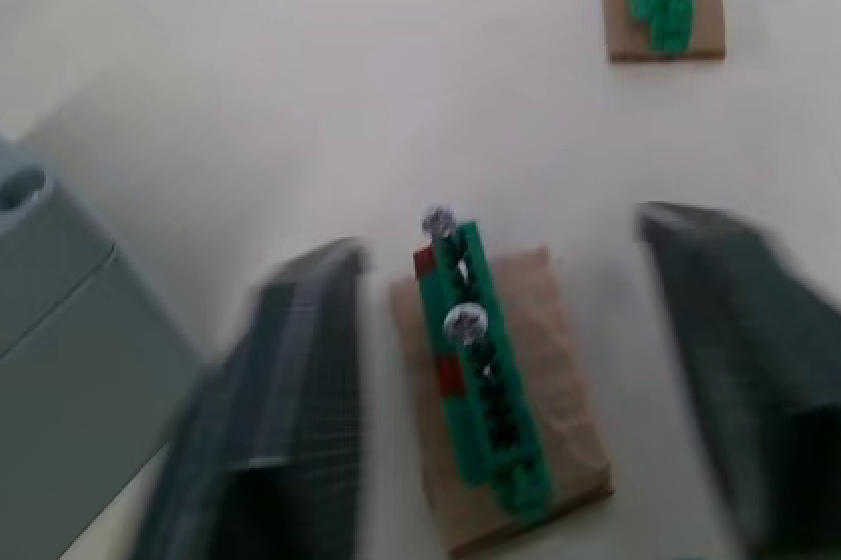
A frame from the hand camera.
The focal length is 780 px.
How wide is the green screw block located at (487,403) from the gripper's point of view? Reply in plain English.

In reality, the green screw block located at (487,403) is 1.2 cm wide.

